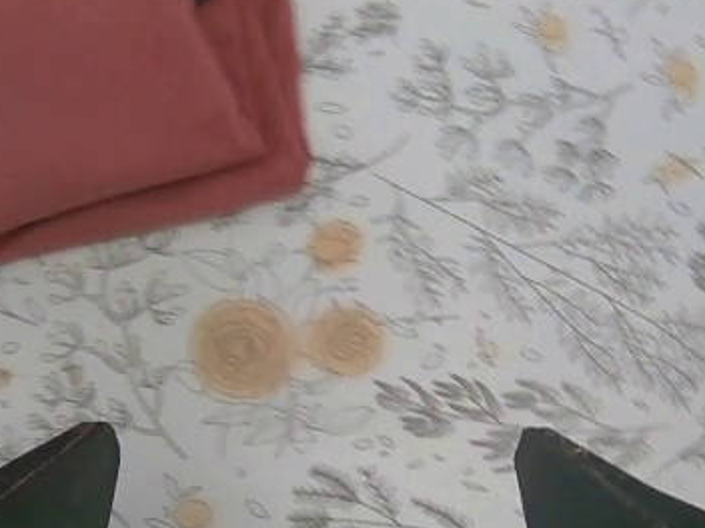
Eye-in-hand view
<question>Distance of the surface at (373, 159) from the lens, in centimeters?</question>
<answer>The camera is 32.7 cm from the surface at (373, 159).</answer>
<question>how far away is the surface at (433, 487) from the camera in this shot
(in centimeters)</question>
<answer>Its depth is about 29.5 cm.</answer>
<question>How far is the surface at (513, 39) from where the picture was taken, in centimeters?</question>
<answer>Around 34.7 cm.</answer>
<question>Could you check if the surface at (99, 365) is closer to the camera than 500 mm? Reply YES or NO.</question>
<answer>YES</answer>
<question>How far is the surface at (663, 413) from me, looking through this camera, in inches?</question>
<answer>About 12.2 in.</answer>
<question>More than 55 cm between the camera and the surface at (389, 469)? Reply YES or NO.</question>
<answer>NO</answer>
